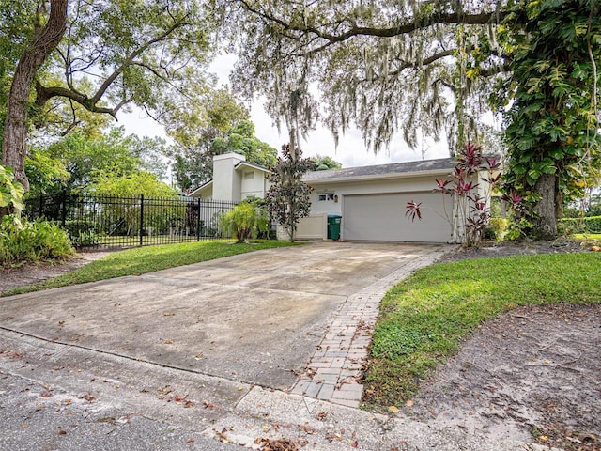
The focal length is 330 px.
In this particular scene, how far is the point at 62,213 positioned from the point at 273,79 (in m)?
7.30

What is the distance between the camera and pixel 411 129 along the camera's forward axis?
472 inches

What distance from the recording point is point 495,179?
723cm

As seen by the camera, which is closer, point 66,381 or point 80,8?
point 66,381

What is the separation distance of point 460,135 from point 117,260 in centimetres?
983

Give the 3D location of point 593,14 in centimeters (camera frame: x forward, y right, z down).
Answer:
(591, 524, -378)

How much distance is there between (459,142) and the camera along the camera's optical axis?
1018 cm

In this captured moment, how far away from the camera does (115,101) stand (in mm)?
12180

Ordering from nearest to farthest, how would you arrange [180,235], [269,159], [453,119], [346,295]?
[346,295] < [453,119] < [180,235] < [269,159]

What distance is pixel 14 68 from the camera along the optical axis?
8.84m

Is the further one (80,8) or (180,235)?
(180,235)

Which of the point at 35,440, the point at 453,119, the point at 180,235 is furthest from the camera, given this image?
the point at 180,235

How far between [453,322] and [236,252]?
273 inches

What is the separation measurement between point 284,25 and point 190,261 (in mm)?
6455

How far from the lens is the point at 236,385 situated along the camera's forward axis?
7.62 ft

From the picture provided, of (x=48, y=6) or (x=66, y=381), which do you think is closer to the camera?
(x=66, y=381)

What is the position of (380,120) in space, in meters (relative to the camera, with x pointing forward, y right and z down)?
(11.53, 2.81, -3.66)

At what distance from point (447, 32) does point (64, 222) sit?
12.4 m

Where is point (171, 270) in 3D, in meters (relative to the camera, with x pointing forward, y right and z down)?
(6.68, -2.62, 0.90)

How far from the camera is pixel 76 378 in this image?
2488 millimetres

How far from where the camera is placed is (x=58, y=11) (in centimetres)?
793

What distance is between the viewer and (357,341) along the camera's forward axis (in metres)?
2.92

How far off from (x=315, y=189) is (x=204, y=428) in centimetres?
1311
